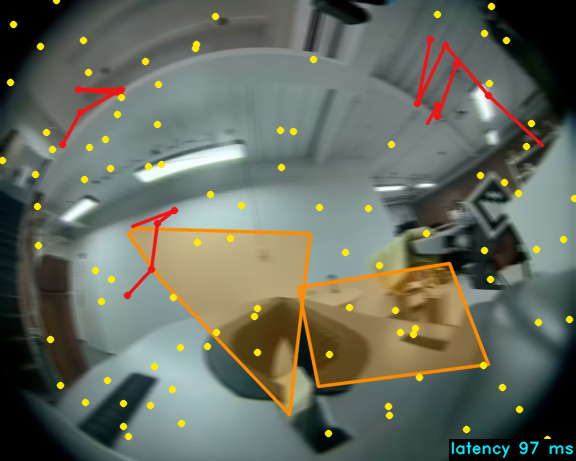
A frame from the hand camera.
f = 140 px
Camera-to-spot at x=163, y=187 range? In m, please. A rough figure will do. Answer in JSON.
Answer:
{"answer_m": 1.5}
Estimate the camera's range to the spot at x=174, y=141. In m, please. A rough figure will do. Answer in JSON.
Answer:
{"answer_m": 1.1}
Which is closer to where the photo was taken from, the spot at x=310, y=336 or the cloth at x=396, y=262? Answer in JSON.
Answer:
{"answer": "spot at x=310, y=336"}
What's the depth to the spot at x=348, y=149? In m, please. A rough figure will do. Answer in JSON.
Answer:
{"answer_m": 2.0}
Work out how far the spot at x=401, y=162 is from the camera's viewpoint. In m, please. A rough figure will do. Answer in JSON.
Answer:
{"answer_m": 2.5}
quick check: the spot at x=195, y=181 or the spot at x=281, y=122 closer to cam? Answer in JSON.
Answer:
{"answer": "spot at x=281, y=122"}
